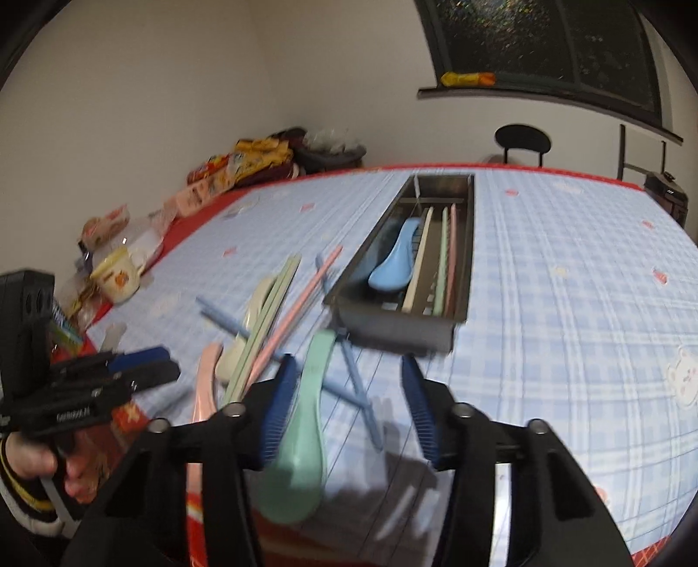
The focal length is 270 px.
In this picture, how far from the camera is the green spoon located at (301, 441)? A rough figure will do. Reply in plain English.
Looking through the camera, the green spoon located at (301, 441) is about 0.14 meters away.

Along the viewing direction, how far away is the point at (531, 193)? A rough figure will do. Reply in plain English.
The point at (531, 193) sits 0.34 meters from the camera.

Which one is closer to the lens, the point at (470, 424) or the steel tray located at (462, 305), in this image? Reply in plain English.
Looking at the point at (470, 424) and the steel tray located at (462, 305), the camera sits closer to the point at (470, 424).

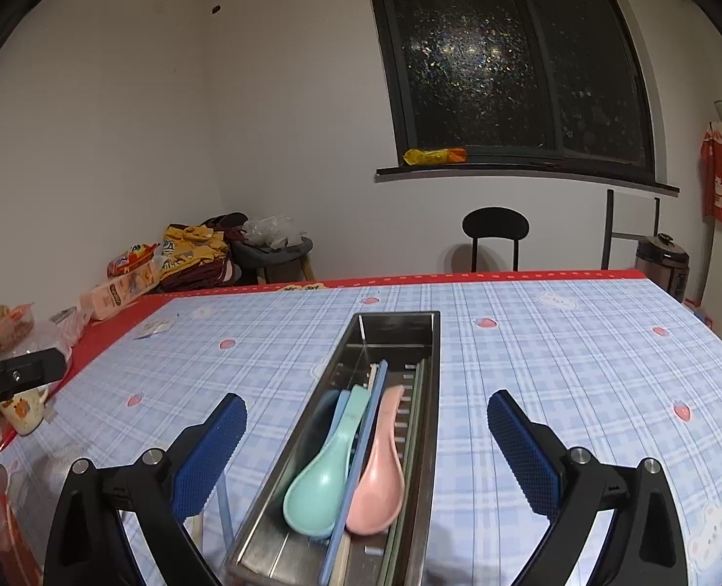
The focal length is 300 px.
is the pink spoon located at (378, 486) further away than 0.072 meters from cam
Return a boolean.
true

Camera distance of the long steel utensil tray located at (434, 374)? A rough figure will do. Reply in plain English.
Measured from the camera, the long steel utensil tray located at (434, 374) is 0.22 meters away.

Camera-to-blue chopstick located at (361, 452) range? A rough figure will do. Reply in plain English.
The z-distance from the camera to the blue chopstick located at (361, 452) is 0.19 meters.

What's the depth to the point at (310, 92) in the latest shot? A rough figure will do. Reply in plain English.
Looking through the camera, the point at (310, 92) in the latest shot is about 1.07 meters away.

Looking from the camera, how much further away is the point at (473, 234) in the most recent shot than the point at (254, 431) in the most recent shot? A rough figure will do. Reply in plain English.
The range offset of the point at (473, 234) in the most recent shot beyond the point at (254, 431) in the most recent shot is 0.78 meters.

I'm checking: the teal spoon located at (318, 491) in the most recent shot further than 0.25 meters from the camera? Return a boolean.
false

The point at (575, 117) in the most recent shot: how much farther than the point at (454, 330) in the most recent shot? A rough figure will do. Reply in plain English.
The camera's distance to the point at (575, 117) in the most recent shot is greater than its distance to the point at (454, 330) in the most recent shot by 0.60 meters.

